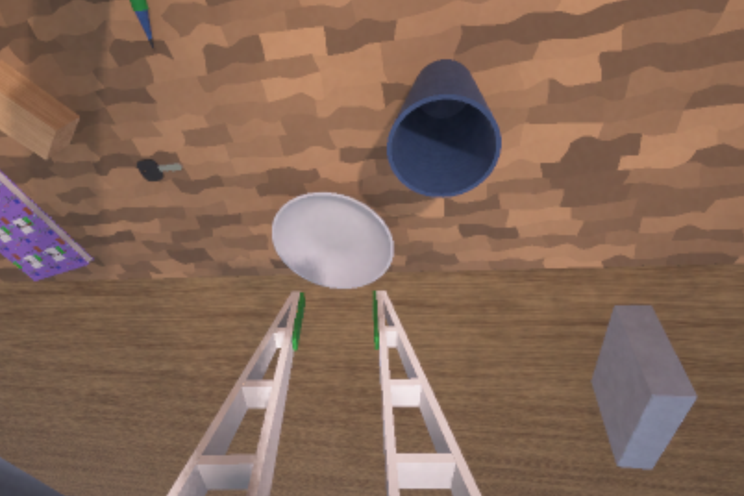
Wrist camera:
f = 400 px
the bowl at (332,239) L-R distance from jaws (cm) = left: 2.2
left or right from the gripper to the block at (21,110) = left
lateral correction for the key at (154,169) (cm) = left: 21.7
gripper tip distance to the surface at (520,73) (cm) = 26.7
